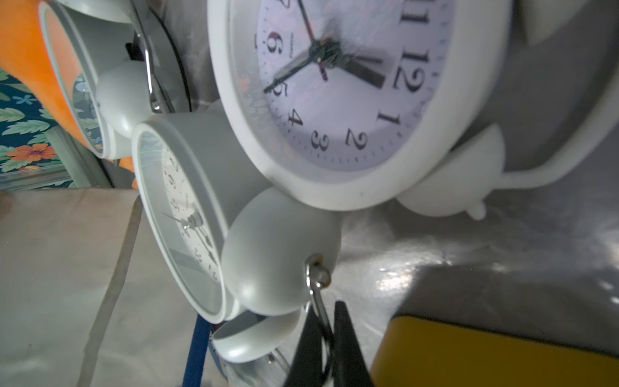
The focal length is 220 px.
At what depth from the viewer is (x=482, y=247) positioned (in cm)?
8.0

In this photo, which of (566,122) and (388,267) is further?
(388,267)

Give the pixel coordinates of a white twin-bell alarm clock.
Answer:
(187, 187)

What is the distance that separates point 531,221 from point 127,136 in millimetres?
213

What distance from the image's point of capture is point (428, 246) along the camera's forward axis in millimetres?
94

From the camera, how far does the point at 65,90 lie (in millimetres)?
198

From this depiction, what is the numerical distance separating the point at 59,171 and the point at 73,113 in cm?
65.6

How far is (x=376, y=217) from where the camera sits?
4.15 inches

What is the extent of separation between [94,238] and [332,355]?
0.301m

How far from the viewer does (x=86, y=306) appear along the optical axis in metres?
0.227

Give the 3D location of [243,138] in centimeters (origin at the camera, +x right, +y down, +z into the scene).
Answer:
(-2.5, -2.0, 8.6)

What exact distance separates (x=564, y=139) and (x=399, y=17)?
0.056 m

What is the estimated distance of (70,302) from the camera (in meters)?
0.223

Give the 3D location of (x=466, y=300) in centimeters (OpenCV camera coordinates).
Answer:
(6.6, 4.2, 9.1)

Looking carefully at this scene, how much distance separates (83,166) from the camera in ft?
1.477

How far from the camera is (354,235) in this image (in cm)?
11.8

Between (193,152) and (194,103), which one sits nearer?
(193,152)

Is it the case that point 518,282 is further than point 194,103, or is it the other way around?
point 194,103
